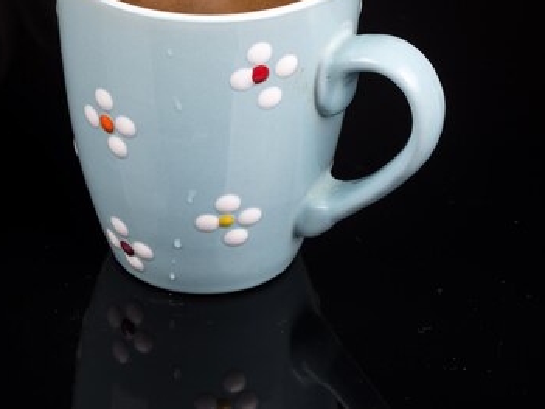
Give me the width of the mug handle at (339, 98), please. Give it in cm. 3.5 centimeters.
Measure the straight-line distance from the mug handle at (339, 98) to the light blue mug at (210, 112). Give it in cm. 4.0 centimeters.
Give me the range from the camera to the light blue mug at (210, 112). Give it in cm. 67.3 centimeters.
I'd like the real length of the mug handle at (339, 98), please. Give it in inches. 2.3 inches.
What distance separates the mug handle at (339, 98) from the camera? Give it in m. 0.689 meters.
